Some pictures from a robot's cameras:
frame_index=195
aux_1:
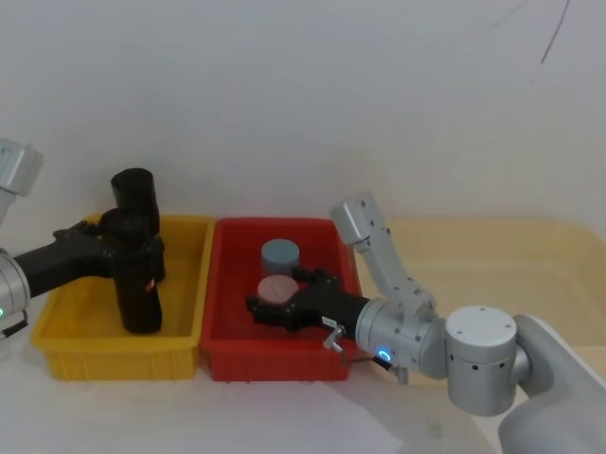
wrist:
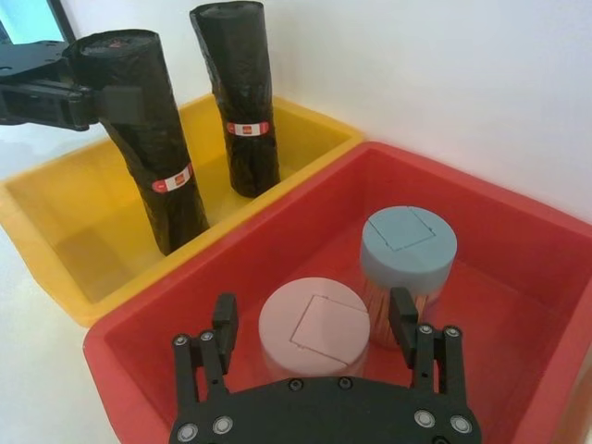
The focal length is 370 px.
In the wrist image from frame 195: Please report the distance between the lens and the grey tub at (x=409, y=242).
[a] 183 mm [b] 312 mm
[a] 183 mm

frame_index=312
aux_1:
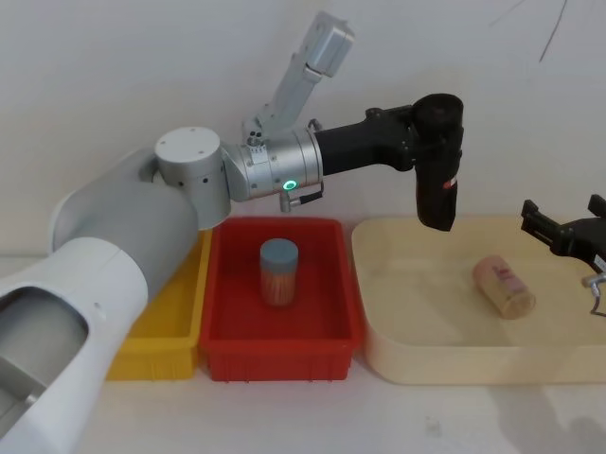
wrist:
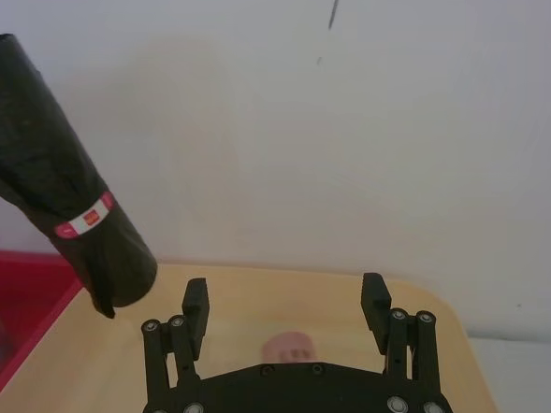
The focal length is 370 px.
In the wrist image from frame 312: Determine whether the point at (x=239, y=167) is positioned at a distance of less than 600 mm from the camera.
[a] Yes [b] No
[a] Yes

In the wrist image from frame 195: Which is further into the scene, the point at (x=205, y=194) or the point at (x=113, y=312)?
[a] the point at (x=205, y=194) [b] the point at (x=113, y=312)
[a] the point at (x=205, y=194)

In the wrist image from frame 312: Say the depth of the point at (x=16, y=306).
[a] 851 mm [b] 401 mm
[b] 401 mm

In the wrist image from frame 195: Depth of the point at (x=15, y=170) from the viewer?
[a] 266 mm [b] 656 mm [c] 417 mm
[c] 417 mm

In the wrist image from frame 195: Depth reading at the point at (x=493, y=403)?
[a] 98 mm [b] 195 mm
[b] 195 mm

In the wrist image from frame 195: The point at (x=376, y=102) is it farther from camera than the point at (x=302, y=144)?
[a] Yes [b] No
[b] No

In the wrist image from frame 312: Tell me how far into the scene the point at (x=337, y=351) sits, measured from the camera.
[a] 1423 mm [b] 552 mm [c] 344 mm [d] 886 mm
[c] 344 mm

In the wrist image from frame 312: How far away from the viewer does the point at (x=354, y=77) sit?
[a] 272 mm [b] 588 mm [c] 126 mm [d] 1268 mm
[a] 272 mm

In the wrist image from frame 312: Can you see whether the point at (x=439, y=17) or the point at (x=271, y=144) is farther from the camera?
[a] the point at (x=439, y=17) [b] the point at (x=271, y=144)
[b] the point at (x=271, y=144)

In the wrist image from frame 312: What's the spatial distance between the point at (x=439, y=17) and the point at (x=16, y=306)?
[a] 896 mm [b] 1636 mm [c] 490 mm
[c] 490 mm

